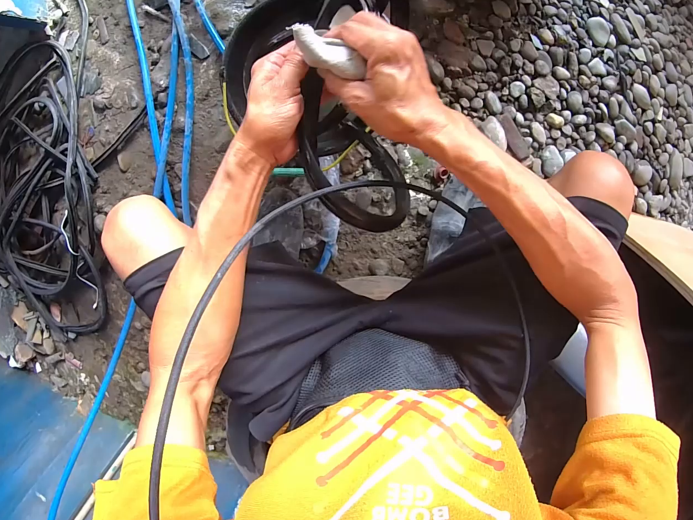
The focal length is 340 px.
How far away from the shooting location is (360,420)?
0.872 feet

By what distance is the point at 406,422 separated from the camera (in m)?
0.251

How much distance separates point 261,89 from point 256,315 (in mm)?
242

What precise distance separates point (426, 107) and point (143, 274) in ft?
1.008

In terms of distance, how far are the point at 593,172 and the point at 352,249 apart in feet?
1.741

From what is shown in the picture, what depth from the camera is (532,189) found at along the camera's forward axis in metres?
0.241

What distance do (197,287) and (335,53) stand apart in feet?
0.753

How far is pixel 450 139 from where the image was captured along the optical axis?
0.241 m

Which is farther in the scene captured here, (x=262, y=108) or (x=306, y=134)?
(x=306, y=134)

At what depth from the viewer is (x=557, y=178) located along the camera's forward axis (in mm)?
326

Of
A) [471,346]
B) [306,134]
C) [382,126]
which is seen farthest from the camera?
[471,346]

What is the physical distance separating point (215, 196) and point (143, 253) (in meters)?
0.103

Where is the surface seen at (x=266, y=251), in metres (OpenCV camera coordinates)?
(-0.101, -0.010, 0.420)

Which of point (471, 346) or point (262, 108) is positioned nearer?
point (262, 108)

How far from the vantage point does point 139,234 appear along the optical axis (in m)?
0.293

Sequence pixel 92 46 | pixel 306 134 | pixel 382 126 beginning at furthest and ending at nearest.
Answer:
pixel 92 46 > pixel 306 134 > pixel 382 126

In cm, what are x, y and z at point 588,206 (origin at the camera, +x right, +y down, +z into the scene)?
(24.9, -5.1, 27.9)

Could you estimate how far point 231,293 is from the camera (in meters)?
0.305

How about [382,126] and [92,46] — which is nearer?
[382,126]

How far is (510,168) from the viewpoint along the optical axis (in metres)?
0.244

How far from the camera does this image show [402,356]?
365mm

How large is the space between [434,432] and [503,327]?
14.3 centimetres

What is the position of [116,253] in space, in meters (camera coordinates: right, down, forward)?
(-0.237, -0.005, 0.293)
